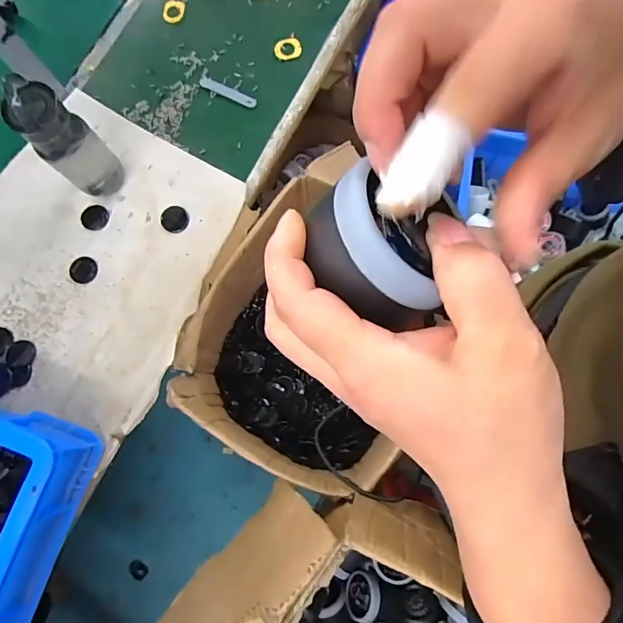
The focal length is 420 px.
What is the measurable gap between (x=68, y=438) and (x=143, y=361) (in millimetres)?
123

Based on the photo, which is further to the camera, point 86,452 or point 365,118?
point 86,452

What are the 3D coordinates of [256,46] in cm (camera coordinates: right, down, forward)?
(-8.4, -40.2, 64.4)

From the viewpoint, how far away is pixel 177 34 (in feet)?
2.170

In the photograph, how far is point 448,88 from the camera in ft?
0.392

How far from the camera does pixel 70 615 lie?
114.7cm

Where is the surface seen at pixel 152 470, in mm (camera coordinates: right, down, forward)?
(-478, 476, 1275)

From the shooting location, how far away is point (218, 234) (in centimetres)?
58.1

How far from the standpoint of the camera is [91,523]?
1.183 meters

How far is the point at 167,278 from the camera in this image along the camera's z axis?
576 mm

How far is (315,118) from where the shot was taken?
3.784 feet

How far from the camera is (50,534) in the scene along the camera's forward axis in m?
0.512

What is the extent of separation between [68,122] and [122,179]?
127 millimetres

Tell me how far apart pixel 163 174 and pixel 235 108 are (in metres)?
0.145

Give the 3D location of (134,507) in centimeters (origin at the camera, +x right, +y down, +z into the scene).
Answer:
(-51.4, 57.0, 123.1)

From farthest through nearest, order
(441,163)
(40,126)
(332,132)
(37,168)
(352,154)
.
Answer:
(332,132)
(352,154)
(37,168)
(40,126)
(441,163)

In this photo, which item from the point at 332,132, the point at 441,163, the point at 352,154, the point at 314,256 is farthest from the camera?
the point at 332,132

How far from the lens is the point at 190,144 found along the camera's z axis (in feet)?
2.038

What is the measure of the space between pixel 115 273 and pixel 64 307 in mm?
82

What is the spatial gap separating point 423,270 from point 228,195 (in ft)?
1.649

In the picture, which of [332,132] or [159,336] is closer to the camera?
[159,336]

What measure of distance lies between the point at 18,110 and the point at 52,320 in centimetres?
26.2
